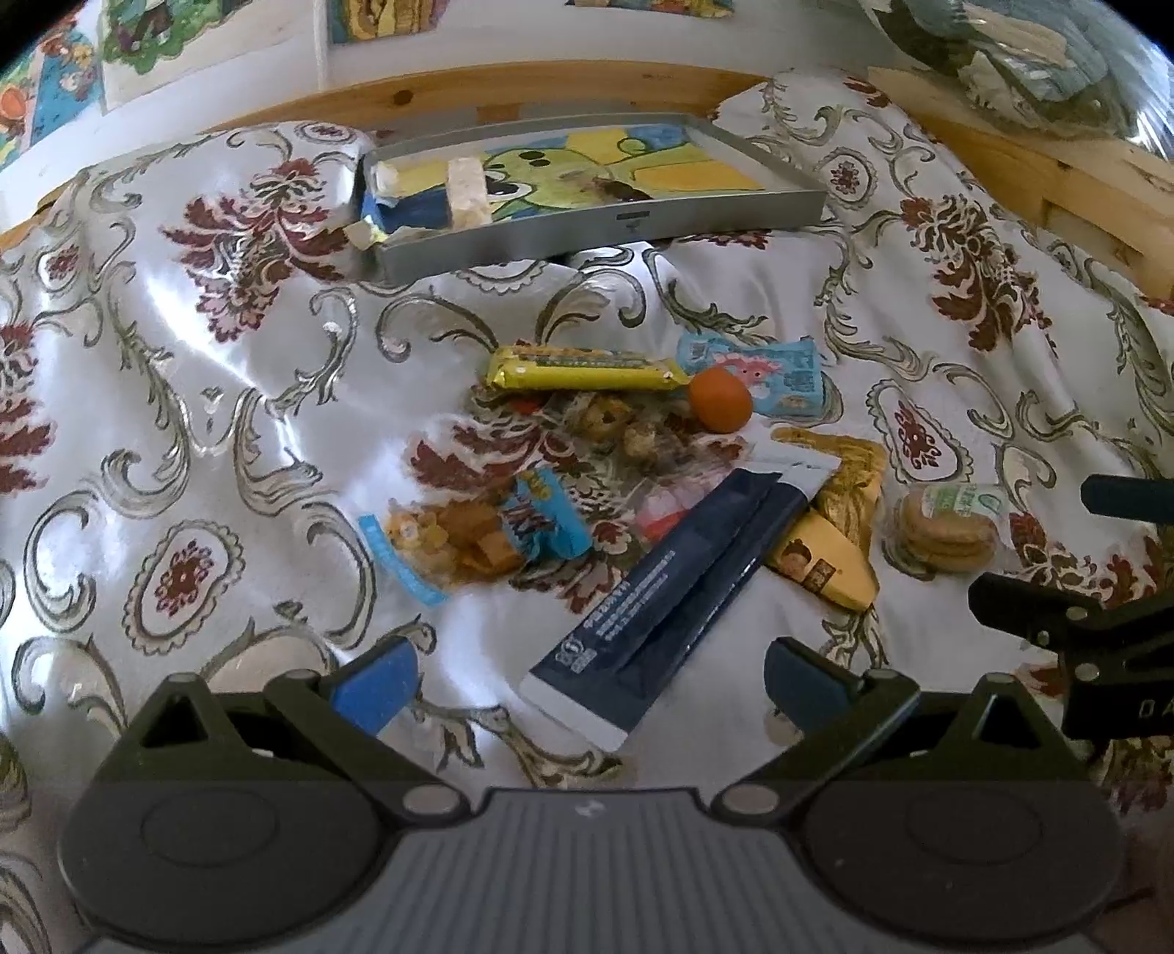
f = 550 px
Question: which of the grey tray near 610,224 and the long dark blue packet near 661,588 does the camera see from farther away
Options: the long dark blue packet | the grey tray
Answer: the grey tray

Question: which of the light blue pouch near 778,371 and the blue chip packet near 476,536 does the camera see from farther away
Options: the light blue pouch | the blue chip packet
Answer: the light blue pouch

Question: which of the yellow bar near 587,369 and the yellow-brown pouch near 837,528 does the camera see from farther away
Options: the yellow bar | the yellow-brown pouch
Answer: the yellow bar

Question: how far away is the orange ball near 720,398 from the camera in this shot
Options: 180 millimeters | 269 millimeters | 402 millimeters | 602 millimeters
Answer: 269 millimeters

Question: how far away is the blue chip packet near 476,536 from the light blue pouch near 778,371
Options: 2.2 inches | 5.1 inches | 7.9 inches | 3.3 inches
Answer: 7.9 inches

